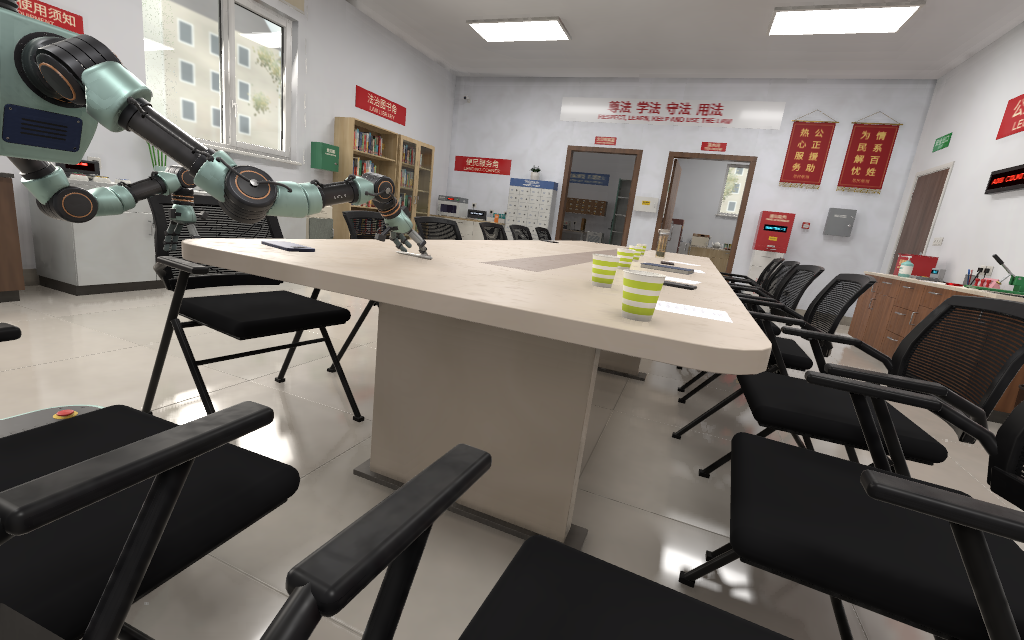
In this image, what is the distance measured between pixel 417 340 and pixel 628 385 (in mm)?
1739

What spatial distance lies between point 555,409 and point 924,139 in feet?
23.339

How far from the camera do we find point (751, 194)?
6.546 metres

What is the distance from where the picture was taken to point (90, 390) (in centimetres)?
187.1

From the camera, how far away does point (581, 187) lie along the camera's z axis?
35.992ft

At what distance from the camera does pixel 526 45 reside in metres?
6.142

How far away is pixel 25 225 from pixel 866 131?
28.737 ft

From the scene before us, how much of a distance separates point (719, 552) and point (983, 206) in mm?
5009

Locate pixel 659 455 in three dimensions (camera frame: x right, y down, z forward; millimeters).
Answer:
(624, 574, 1913)

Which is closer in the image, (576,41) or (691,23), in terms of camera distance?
(691,23)

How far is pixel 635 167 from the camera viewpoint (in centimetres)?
706.4

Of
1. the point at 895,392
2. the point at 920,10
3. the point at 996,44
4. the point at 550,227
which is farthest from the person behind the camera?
the point at 550,227

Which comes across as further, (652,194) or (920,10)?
(652,194)

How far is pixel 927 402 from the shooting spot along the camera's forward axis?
0.929 m

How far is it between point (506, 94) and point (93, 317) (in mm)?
6658

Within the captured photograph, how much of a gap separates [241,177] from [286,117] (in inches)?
197.35

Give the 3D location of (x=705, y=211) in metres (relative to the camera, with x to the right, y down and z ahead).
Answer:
(4.299, -2.411, 10.043)

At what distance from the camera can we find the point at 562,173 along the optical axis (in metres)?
7.513

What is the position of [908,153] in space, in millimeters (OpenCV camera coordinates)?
(5106, -2144, 5821)

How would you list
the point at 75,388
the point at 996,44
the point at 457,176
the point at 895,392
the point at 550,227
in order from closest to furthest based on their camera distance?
the point at 895,392
the point at 75,388
the point at 996,44
the point at 550,227
the point at 457,176

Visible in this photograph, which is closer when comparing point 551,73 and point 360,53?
point 360,53

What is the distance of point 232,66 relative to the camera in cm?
441.7

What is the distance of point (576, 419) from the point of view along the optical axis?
3.966 feet
